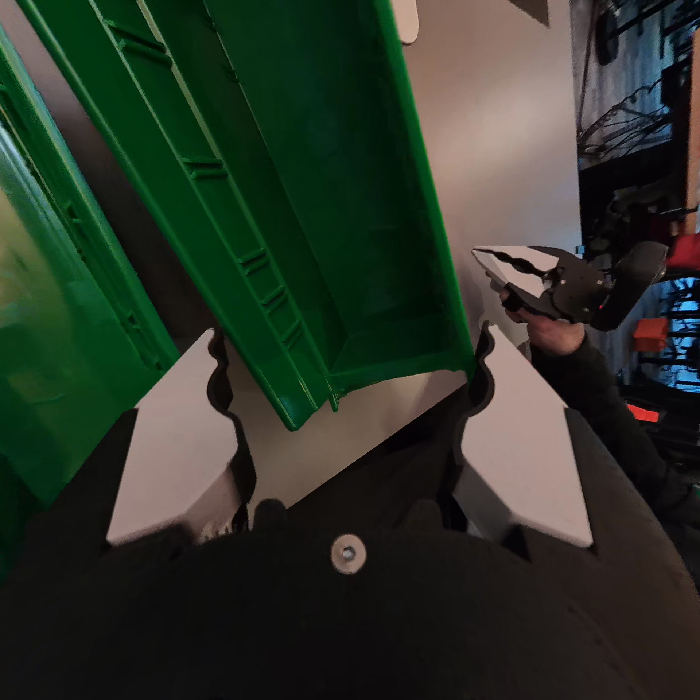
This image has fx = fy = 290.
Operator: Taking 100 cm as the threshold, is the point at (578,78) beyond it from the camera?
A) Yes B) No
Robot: A
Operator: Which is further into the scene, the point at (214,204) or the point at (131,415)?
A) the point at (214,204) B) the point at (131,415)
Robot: A
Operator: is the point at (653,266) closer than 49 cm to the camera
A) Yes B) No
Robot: A
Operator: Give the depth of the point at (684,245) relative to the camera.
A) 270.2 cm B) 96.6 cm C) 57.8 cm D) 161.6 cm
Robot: D
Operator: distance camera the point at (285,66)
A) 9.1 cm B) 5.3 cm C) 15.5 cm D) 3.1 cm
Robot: C
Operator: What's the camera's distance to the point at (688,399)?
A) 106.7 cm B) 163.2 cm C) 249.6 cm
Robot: C
